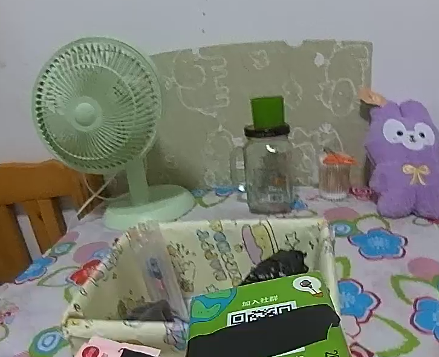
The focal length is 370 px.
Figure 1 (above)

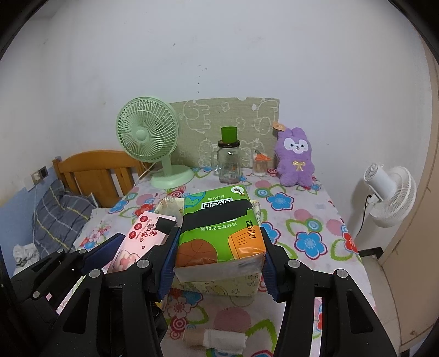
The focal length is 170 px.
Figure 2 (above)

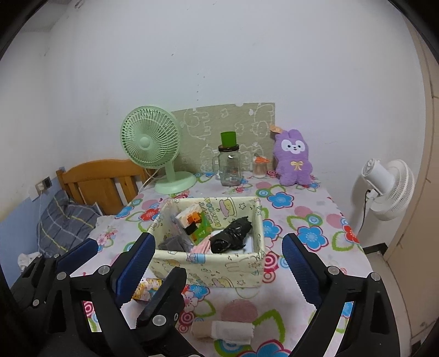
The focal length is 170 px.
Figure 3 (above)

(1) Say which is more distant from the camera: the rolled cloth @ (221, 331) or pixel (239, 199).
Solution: pixel (239, 199)
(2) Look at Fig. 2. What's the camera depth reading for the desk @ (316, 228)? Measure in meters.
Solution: around 0.357 m
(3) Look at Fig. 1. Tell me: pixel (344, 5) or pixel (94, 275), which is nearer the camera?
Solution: pixel (94, 275)
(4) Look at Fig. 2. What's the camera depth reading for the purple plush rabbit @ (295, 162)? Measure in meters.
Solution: around 0.510 m
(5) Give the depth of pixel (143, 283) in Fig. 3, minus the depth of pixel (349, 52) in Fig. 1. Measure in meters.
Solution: -0.374 m
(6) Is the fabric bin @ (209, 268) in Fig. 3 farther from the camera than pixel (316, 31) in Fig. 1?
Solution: nope
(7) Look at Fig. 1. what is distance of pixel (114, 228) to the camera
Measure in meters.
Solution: around 0.629 m
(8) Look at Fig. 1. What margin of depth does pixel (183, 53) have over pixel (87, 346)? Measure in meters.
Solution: around 0.539 m
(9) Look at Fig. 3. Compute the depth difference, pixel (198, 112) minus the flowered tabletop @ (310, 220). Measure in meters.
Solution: around 0.243 m
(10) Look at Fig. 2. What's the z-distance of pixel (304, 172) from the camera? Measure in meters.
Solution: around 0.505 m
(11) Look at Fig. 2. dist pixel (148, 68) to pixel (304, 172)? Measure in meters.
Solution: around 0.718 m
